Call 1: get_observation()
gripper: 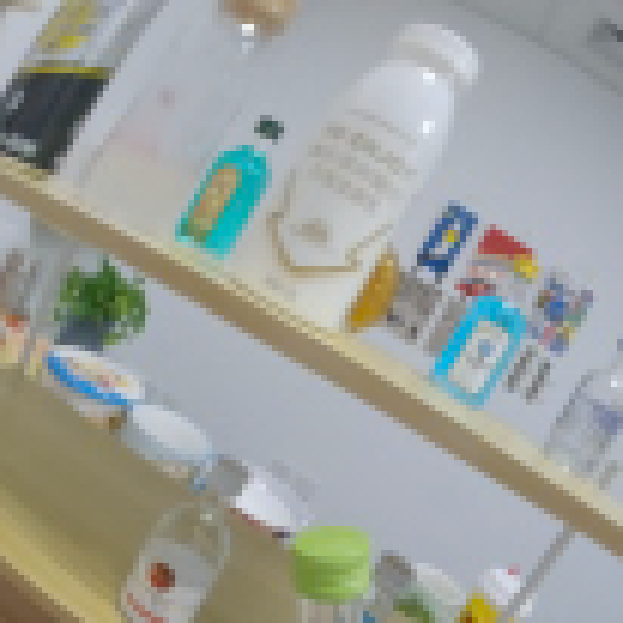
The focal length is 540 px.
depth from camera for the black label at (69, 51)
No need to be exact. About 23 cm
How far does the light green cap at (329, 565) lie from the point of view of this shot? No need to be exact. About 9 cm
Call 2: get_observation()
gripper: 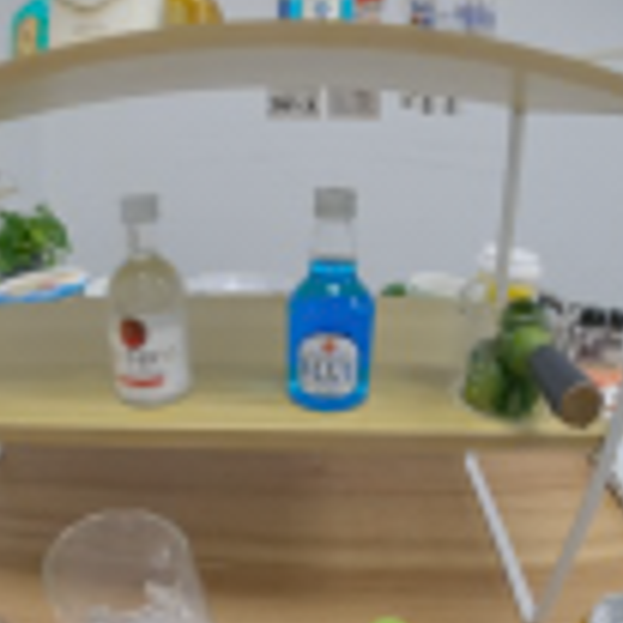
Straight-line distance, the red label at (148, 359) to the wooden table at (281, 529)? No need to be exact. About 21 cm
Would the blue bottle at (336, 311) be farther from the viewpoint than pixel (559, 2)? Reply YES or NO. NO
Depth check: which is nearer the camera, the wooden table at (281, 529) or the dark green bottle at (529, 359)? The dark green bottle
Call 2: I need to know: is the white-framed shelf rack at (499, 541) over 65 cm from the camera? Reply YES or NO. NO
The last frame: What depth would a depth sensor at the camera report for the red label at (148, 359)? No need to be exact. About 23 cm
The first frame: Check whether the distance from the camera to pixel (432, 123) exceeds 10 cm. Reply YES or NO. YES
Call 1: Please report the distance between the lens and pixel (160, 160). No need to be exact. About 23 cm
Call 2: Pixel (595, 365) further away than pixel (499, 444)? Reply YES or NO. YES
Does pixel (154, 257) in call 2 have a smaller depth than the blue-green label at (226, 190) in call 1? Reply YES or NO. YES
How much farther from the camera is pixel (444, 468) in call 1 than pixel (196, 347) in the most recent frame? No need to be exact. 164 cm
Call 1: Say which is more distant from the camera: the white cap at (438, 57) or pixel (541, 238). Pixel (541, 238)
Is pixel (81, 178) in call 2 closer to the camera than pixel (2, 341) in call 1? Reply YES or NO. NO
